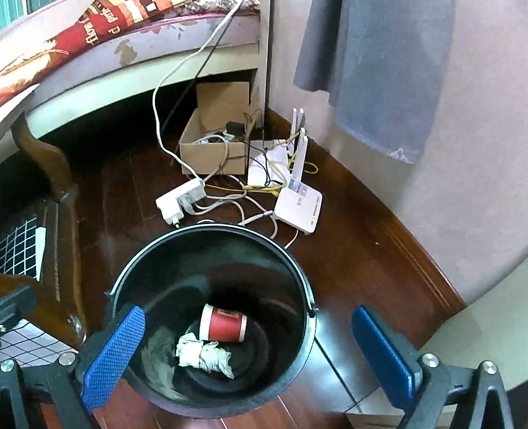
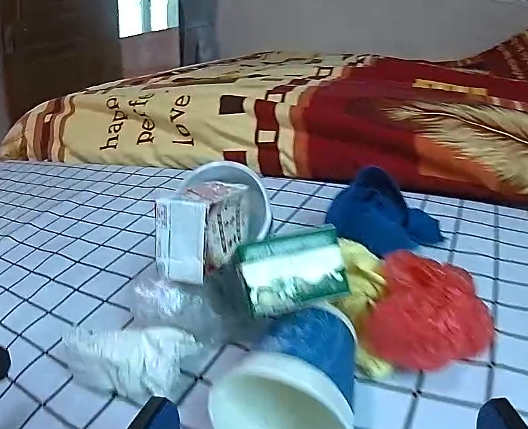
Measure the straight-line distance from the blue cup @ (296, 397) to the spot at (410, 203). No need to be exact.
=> Roughly 14 inches in a straight line.
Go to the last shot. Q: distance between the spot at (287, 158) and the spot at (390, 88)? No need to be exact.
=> It comes to 10 inches.
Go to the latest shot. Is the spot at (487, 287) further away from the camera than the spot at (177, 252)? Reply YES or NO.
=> YES
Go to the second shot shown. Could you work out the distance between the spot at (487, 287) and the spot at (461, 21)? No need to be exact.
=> Close to 71 inches.
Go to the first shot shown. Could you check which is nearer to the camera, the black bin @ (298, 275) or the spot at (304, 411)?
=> Looks like the black bin @ (298, 275).
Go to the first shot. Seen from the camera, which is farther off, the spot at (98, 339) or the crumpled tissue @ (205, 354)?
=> The crumpled tissue @ (205, 354) is further away.
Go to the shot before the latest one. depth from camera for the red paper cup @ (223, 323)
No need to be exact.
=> The depth is 16 inches.
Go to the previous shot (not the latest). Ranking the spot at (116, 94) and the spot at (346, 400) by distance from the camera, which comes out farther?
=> My answer is the spot at (116, 94).
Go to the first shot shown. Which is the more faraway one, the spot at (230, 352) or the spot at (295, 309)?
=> the spot at (230, 352)
